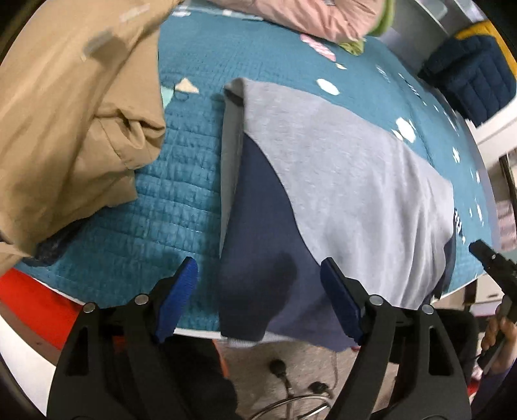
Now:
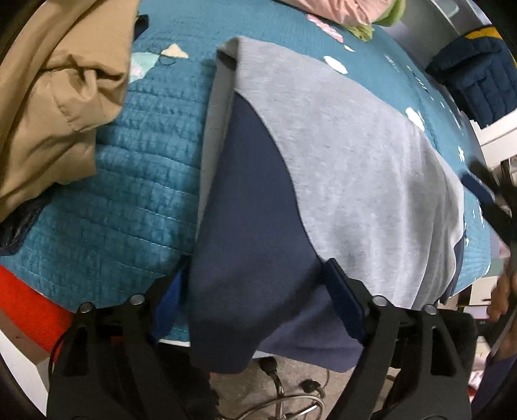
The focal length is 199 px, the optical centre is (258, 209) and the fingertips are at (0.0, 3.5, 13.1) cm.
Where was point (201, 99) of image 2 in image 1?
[215, 133]
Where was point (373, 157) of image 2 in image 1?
[356, 175]
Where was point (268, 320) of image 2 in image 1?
[273, 306]
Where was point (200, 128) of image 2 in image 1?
[216, 158]
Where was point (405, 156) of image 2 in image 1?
[388, 170]
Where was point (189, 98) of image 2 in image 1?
[204, 132]
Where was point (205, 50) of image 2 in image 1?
[213, 84]
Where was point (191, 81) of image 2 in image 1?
[204, 116]
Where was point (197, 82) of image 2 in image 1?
[210, 117]
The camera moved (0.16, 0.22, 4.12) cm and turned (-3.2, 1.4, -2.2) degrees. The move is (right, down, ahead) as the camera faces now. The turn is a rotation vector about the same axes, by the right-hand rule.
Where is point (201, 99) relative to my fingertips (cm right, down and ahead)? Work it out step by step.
Match in image 1: (215, 133)
Lens distortion: too large to triangulate
Depth by eye ~ 14.5 cm
Right of the camera ~ -4.8 cm
Down from the camera ~ -9.3 cm
From the fingertips = (right, down, depth) - fingertips = (-4.8, -9.3, 14.5) - (0.0, 3.5, 13.1) = (-4.8, -12.8, 1.4) cm
Between the fingers? no
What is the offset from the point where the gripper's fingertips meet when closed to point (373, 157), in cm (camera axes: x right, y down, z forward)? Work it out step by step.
Match in image 1: (356, 175)
Lens distortion: too large to triangulate
Depth by eye ~ 13.8 cm
Right of the camera ~ 9.3 cm
Down from the camera ~ -4.2 cm
From the fingertips = (right, down, depth) - fingertips = (9.3, -4.2, 13.8) - (0.0, 3.5, 13.1) = (9.3, -7.7, 0.7) cm
Between the fingers? no
